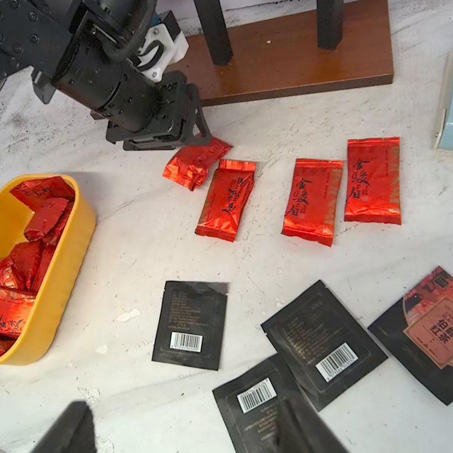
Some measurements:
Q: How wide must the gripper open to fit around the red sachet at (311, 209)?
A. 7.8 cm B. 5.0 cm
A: B
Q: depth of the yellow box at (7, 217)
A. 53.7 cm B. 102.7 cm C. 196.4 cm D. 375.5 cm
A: A
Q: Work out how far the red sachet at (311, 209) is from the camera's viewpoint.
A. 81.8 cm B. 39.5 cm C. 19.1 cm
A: B
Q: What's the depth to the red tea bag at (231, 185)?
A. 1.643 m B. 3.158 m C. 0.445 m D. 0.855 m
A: C
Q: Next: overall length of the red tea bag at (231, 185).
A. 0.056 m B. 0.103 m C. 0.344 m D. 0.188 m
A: B
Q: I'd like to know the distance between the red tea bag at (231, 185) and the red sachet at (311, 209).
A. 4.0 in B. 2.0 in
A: A
